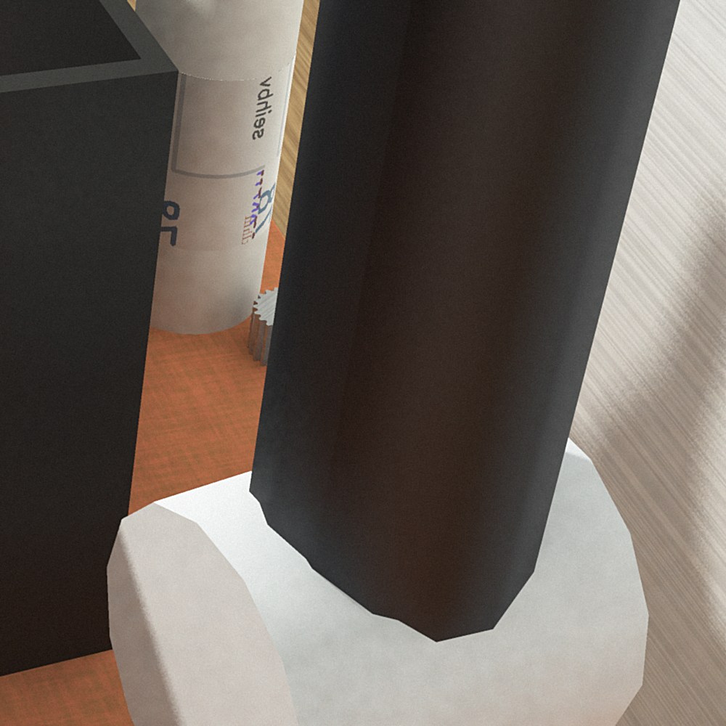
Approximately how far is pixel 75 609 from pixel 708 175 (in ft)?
2.095

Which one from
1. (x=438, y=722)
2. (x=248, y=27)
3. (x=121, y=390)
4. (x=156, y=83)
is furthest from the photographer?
(x=248, y=27)

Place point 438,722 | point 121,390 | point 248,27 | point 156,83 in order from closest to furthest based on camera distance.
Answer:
point 438,722 < point 156,83 < point 121,390 < point 248,27

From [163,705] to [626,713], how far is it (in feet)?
2.927

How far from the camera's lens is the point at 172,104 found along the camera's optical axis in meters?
0.591

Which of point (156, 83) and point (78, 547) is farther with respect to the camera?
point (78, 547)

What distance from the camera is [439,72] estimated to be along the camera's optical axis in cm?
43.1

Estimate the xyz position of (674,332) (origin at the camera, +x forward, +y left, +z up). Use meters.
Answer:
(1.297, -0.183, 0.018)

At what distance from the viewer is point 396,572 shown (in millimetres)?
508

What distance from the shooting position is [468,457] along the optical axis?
0.488 metres

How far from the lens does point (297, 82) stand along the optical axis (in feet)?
7.689

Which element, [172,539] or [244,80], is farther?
[244,80]

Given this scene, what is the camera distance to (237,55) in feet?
2.560

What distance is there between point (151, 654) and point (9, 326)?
109mm

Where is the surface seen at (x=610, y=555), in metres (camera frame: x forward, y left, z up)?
(0.551, -0.062, -0.048)

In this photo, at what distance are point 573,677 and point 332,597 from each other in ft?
0.239

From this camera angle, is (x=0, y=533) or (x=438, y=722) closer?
(x=438, y=722)

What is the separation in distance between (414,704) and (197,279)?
13.70 inches

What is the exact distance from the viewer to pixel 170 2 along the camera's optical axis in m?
0.773

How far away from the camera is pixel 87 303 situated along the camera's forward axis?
622 millimetres

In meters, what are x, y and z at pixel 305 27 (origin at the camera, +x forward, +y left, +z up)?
(2.436, 0.064, 0.369)

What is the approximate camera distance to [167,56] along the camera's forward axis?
0.590 meters

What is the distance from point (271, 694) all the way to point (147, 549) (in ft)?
0.192
